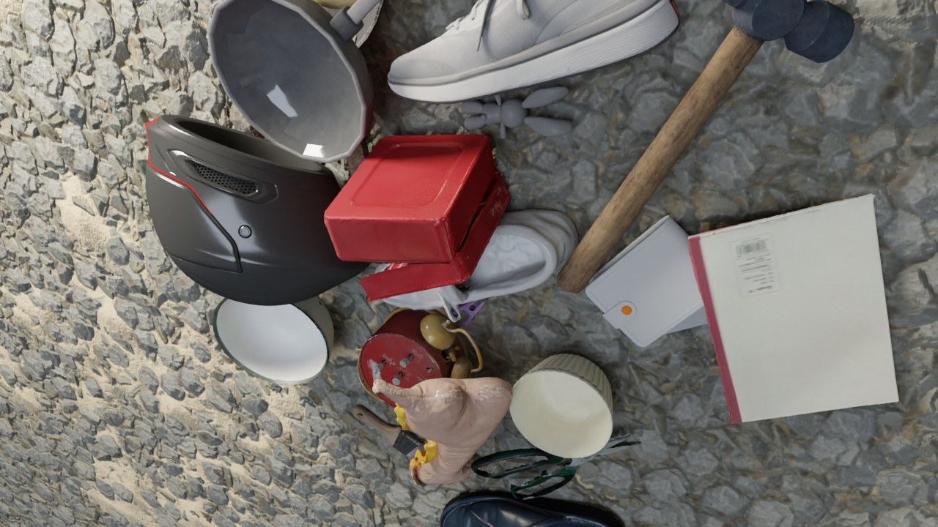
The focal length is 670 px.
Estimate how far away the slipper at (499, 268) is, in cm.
72.6
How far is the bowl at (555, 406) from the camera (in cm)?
74.7
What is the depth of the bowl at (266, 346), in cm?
85.9
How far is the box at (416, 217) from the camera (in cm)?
64.7
